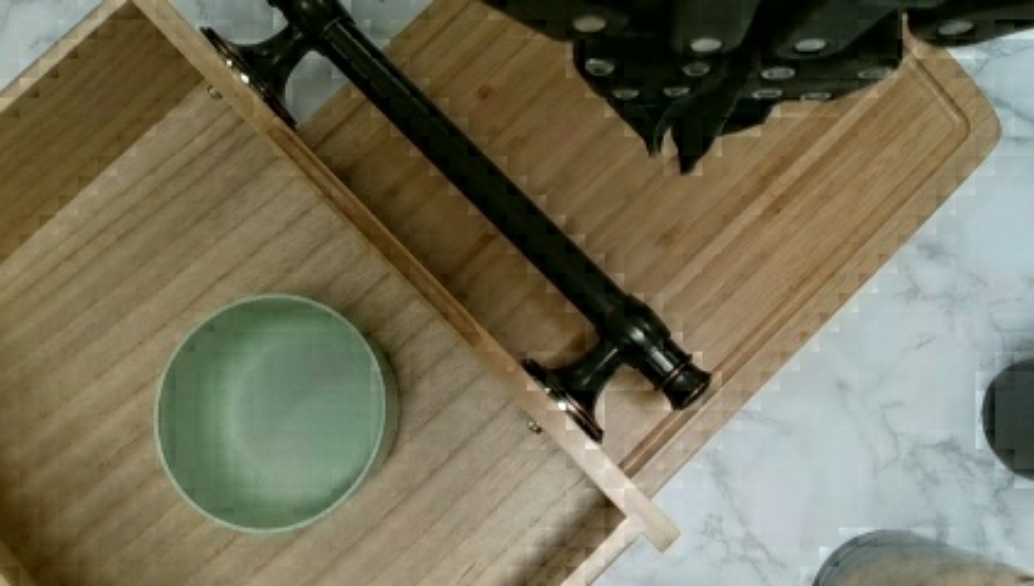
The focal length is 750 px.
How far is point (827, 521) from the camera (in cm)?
42.2
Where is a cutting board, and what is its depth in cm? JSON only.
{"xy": [754, 208], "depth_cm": 43.5}
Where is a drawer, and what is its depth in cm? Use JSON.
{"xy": [147, 245], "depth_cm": 42.8}
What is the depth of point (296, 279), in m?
0.422
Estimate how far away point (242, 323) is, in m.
0.387
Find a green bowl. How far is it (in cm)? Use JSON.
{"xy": [274, 411], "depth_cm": 40.4}
